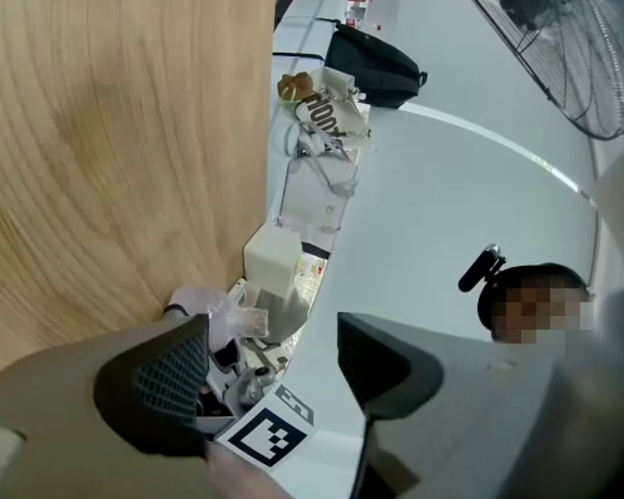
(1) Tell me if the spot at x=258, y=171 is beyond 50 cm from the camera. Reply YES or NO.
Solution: NO
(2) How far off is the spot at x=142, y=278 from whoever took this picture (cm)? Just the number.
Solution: 14.3
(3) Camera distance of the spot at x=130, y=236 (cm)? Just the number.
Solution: 11.8
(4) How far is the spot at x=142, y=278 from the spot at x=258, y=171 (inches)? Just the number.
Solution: 9.7
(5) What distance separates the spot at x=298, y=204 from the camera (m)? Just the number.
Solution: 0.711
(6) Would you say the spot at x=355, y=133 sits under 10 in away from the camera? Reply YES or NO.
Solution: NO
